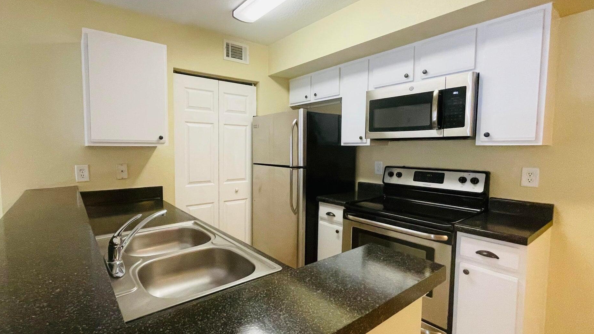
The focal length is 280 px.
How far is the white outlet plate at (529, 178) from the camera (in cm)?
176.2
